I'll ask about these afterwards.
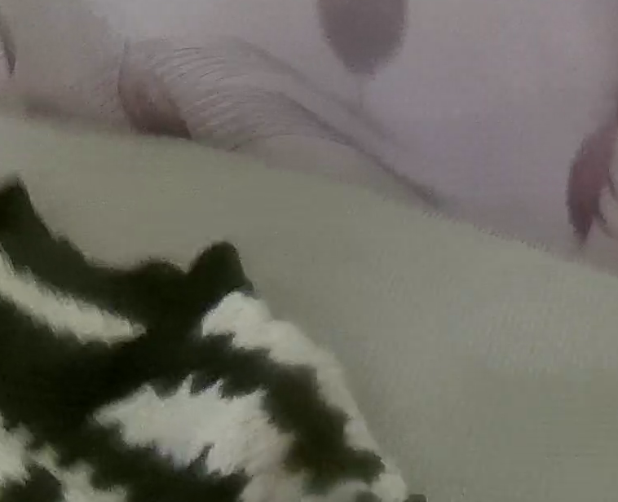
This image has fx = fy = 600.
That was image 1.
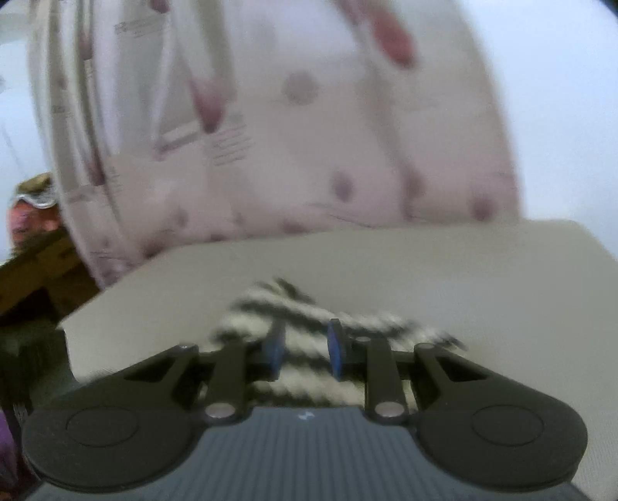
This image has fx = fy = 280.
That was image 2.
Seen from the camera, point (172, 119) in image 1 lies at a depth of 368 mm.
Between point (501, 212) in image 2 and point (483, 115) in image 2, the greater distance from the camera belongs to point (501, 212) in image 2.
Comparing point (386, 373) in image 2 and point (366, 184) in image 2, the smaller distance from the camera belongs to point (386, 373) in image 2.
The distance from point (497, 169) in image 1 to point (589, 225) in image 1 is 52 mm.
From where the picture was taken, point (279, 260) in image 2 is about 574 mm away.
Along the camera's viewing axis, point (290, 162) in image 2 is 605 mm out.
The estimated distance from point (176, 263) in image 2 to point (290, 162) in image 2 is 403 mm.
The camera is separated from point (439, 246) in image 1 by 255 mm.
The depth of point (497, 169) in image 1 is 282 mm.
